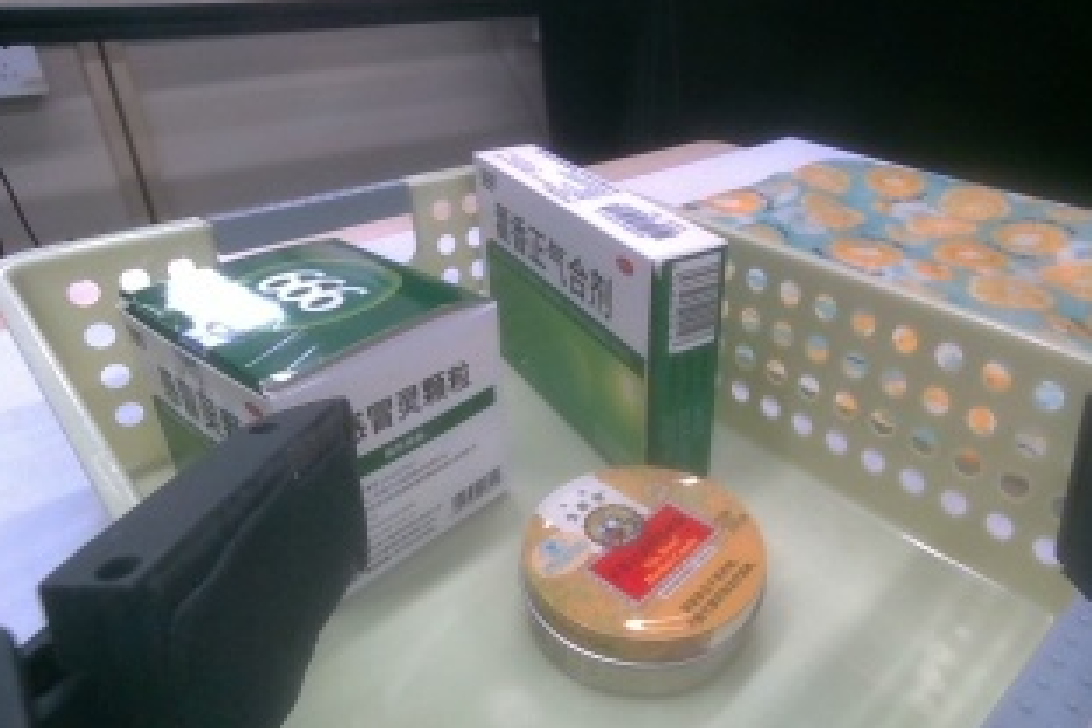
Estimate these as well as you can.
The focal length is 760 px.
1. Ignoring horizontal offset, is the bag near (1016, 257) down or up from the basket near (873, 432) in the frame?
up
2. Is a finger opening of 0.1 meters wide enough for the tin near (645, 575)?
yes
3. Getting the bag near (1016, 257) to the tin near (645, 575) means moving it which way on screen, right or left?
left
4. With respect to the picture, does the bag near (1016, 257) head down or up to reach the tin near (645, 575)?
down
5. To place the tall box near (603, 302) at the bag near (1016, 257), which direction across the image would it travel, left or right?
right
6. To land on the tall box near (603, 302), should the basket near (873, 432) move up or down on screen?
up
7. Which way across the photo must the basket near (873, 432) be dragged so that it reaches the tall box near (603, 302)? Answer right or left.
left
